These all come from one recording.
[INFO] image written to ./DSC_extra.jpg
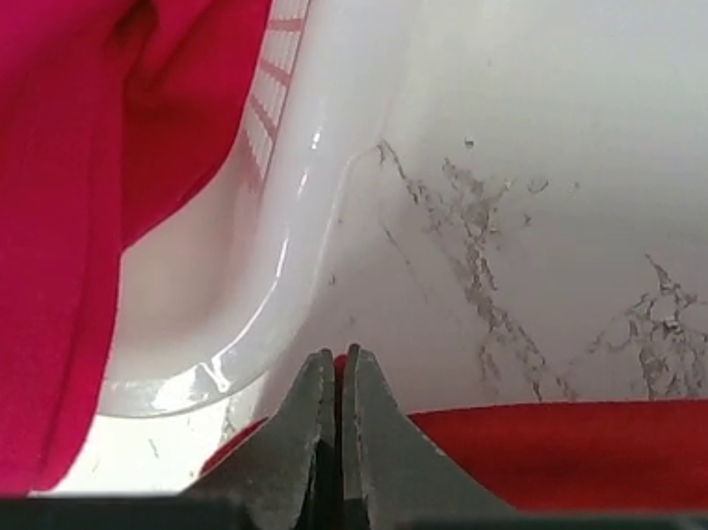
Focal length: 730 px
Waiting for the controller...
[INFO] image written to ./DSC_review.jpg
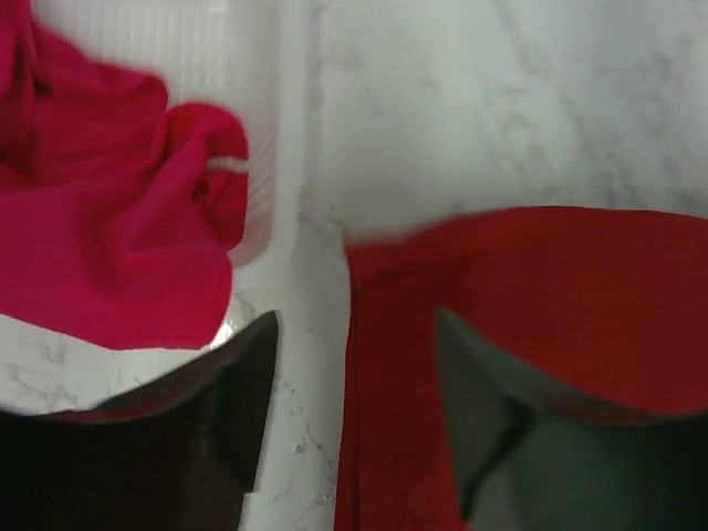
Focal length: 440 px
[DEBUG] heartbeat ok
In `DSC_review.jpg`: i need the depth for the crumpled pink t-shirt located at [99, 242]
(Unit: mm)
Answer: 222
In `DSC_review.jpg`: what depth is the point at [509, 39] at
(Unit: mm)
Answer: 393
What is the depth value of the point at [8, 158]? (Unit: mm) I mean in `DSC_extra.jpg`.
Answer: 145
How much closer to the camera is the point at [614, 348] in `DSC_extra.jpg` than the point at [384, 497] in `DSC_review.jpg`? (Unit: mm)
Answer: 42
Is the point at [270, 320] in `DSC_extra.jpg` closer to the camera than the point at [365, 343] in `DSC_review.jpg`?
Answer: Yes.
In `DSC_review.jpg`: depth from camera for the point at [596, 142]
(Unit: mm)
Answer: 406
